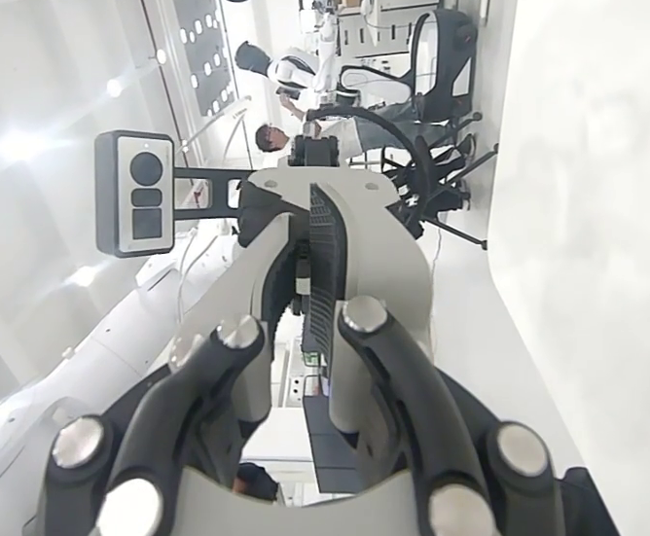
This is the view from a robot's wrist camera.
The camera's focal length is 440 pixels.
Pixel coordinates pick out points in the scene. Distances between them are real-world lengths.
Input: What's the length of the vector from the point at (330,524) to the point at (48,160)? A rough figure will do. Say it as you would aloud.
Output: four hundred seventy-seven centimetres
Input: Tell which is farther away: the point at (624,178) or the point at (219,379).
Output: the point at (624,178)
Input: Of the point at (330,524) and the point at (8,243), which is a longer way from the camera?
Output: the point at (8,243)
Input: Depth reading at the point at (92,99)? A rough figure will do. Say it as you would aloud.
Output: four hundred thirty-two centimetres
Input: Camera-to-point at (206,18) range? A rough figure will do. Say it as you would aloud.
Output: five hundred thirty-five centimetres
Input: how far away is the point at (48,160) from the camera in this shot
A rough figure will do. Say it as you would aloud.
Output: three hundred eighty-eight centimetres
